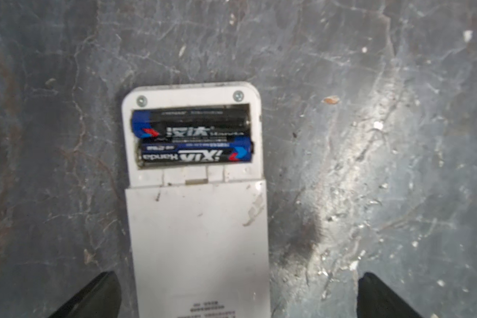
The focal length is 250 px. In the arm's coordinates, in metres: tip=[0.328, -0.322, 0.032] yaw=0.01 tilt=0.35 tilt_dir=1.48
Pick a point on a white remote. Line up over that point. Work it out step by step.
White remote: pixel (200, 240)
Where the gripper would land: (233, 279)
Error right in the image ≈ -0.014 m
Error up in the image ≈ 0.016 m
Image right, in the arm's axes = (cos(yaw), sin(yaw)) = (cos(0.01), sin(0.01)) = (1.000, 0.010)
Image up, in the arm's axes = (-sin(yaw), cos(yaw)) = (-0.010, 1.000)
Move = error right × image right + error up × image up = -0.014 × (1.000, 0.010) + 0.016 × (-0.010, 1.000) = (-0.014, 0.016) m
Target = tip + move = (0.328, -0.322) + (-0.014, 0.016) = (0.314, -0.306) m
Distance to move = √((-0.014)² + 0.016²) = 0.021 m
Already lined up (within 0.02 m)? 0.021 ≥ 0.02, so no
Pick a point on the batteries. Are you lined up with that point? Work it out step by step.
Batteries: pixel (190, 122)
Where the gripper would land: (233, 279)
Error right in the image ≈ -0.016 m
Error up in the image ≈ 0.060 m
Image right, in the arm's axes = (cos(yaw), sin(yaw)) = (cos(0.01), sin(0.01)) = (1.000, 0.010)
Image up, in the arm's axes = (-sin(yaw), cos(yaw)) = (-0.010, 1.000)
Move = error right × image right + error up × image up = -0.016 × (1.000, 0.010) + 0.060 × (-0.010, 1.000) = (-0.017, 0.060) m
Target = tip + move = (0.328, -0.322) + (-0.017, 0.060) = (0.311, -0.262) m
Distance to move = √((-0.017)² + 0.060²) = 0.062 m
Lined up (within 0.02 m)? 0.062 ≥ 0.02, so no
